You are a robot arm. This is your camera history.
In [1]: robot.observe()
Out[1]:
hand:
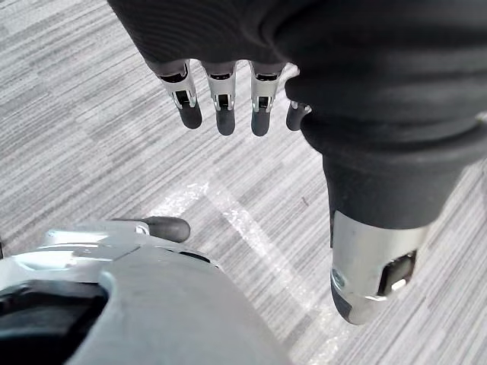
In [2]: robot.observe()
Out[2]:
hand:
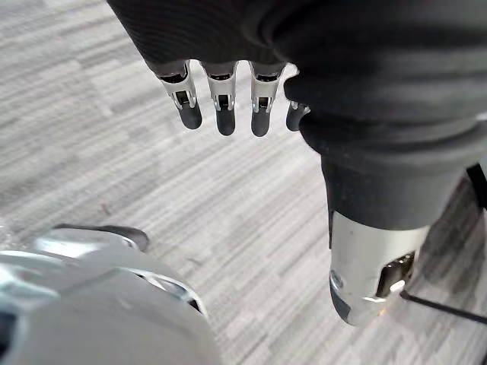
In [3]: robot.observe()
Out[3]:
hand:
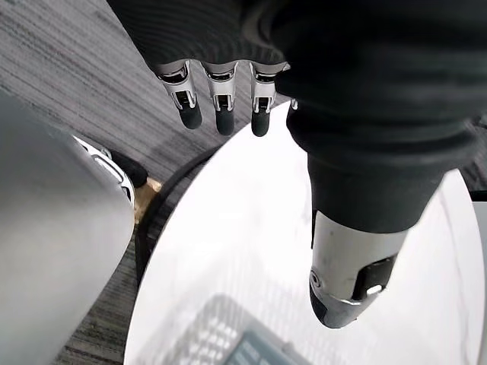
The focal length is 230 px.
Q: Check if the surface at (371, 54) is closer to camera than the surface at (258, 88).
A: yes
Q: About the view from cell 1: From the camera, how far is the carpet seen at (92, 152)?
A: about 51.5 cm
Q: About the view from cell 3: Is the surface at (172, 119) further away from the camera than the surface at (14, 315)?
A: yes
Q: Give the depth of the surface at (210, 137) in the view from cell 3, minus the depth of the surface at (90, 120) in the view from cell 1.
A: 11.4 cm
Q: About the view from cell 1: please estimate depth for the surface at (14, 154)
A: about 47.9 cm
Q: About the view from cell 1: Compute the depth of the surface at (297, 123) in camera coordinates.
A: about 18.7 cm
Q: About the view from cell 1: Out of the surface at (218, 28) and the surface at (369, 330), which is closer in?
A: the surface at (218, 28)
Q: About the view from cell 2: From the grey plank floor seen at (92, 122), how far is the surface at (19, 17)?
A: about 26.4 cm
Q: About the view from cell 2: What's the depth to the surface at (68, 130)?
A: about 48.2 cm
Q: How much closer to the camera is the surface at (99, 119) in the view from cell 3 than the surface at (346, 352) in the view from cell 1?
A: 10.5 cm
